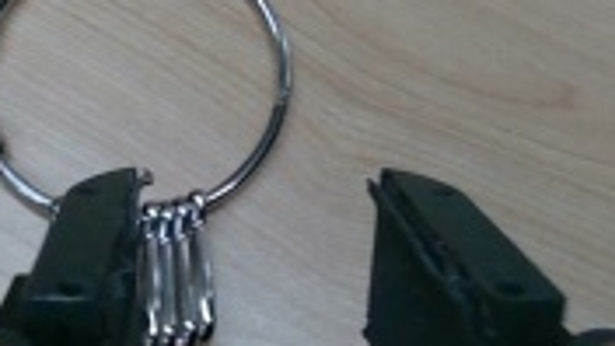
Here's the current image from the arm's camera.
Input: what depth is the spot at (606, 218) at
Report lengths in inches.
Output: 8.1 in.
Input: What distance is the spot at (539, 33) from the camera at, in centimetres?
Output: 22.5 cm.
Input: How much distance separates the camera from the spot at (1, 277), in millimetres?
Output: 173 mm.
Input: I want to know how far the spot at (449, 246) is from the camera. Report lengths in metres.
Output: 0.086 m.
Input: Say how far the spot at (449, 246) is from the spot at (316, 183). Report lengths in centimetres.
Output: 11.2 cm.
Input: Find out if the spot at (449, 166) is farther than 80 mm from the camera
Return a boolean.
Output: True
